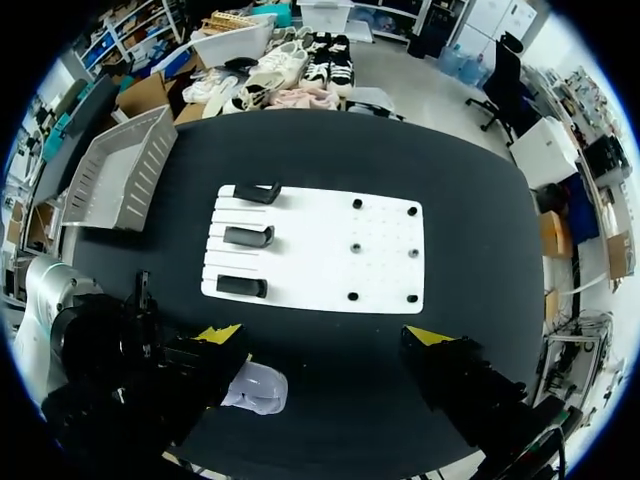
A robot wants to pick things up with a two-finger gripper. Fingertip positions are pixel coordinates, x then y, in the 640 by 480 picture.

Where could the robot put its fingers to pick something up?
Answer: [[245, 303], [248, 269]]

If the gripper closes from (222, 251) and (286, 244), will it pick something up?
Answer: Yes

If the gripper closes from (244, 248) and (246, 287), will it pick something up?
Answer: No

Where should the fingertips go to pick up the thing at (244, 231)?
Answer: [[251, 256], [254, 223]]

